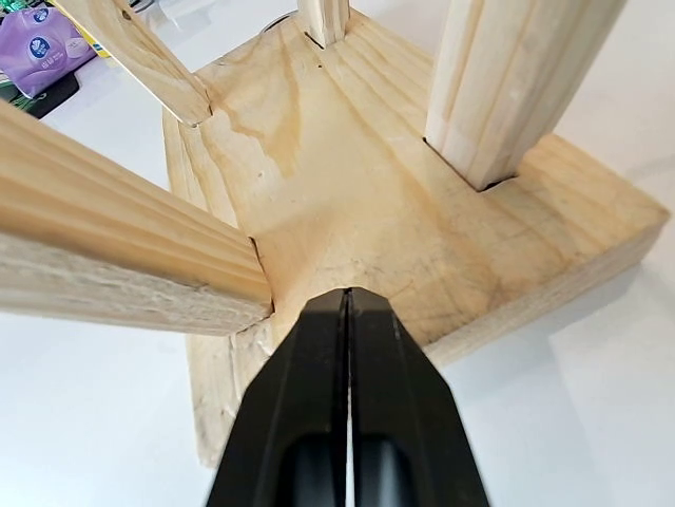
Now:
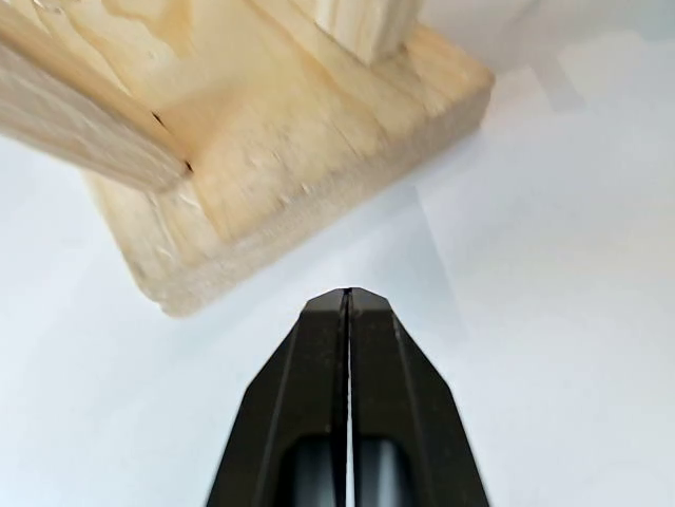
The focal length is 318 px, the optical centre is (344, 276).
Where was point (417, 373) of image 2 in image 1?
on the gripper
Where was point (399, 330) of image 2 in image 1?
on the gripper
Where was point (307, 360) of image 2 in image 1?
on the gripper
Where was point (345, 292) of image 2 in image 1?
on the gripper
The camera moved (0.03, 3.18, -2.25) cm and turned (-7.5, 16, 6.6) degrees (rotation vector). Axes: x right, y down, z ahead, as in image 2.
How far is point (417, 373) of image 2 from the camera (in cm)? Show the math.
In image 1: it moves with the camera, so can't triangulate
Estimated depth ≈ 6.2 cm
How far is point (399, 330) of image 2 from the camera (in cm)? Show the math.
In image 1: it moves with the camera, so can't triangulate
Estimated depth ≈ 7.0 cm
